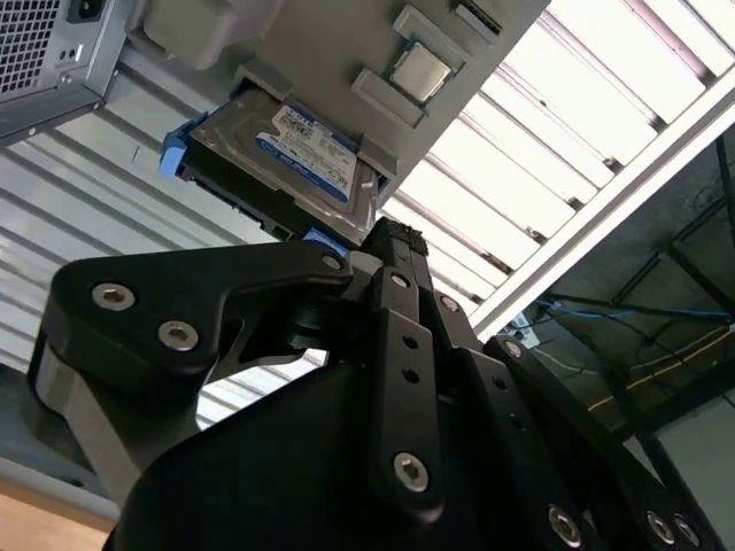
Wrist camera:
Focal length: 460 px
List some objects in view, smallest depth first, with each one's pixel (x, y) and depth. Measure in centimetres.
- metal computer power supply: [59, 57]; 28.4 cm
- computer processor chip: [419, 72]; 31.0 cm

